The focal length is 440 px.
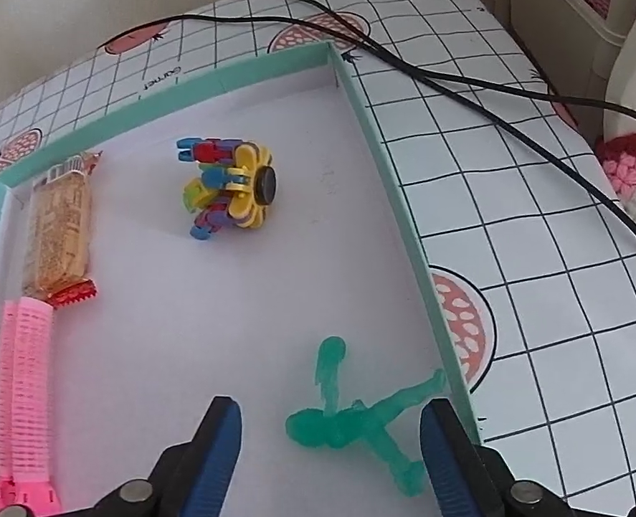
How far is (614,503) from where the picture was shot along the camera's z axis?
11.6cm

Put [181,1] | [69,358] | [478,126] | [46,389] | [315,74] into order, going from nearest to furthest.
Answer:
[46,389]
[69,358]
[478,126]
[315,74]
[181,1]

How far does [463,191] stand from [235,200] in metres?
0.101

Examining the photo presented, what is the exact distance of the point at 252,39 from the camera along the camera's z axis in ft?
0.935

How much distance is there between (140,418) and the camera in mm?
165

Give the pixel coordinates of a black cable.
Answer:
(538, 97)

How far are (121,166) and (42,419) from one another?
0.488 feet

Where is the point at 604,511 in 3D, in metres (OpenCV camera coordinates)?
(0.105, 0.091, 0.116)

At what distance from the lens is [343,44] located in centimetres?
26.2

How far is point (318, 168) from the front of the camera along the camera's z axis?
0.208 meters

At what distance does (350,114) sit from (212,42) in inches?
5.90

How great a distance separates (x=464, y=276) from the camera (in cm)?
17.2

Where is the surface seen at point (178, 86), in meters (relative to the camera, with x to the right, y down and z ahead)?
(-0.077, -0.096, 0.222)

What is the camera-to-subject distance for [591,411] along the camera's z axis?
0.135m

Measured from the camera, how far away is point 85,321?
193 mm

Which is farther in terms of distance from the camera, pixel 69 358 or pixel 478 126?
pixel 478 126

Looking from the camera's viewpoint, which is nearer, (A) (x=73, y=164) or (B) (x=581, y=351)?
(B) (x=581, y=351)
